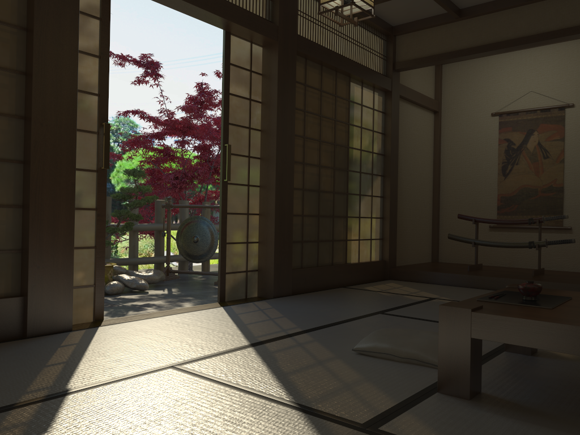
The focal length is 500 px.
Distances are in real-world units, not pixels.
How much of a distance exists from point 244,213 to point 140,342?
1.83 m

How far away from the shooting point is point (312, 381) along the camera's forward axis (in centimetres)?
211

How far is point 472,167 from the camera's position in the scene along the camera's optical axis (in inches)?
266

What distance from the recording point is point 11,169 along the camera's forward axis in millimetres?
2788

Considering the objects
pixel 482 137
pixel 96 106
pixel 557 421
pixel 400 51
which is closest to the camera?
pixel 557 421

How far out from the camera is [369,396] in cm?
195

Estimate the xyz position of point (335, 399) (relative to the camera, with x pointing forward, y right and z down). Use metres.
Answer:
(1.91, 0.17, 0.69)

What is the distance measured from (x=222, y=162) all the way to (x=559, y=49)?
458cm

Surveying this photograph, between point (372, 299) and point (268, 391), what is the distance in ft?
8.29

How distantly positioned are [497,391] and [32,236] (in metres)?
2.47

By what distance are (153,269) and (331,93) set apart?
2.82 metres

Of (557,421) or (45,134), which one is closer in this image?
(557,421)

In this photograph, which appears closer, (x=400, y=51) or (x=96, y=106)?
(x=96, y=106)

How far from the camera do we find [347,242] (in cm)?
540

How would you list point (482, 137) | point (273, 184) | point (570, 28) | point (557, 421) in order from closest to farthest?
point (557, 421) < point (273, 184) < point (570, 28) < point (482, 137)

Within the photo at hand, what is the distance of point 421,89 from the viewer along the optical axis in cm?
671

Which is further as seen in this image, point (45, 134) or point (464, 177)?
point (464, 177)

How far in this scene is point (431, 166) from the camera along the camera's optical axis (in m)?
6.97

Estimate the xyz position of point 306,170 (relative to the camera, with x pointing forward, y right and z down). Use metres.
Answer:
(4.84, 0.16, -0.45)

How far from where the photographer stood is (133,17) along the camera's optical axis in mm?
10135

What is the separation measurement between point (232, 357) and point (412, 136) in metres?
4.79

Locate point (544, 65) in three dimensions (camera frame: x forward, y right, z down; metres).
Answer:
(6.20, 3.13, -1.88)

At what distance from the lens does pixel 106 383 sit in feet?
6.69
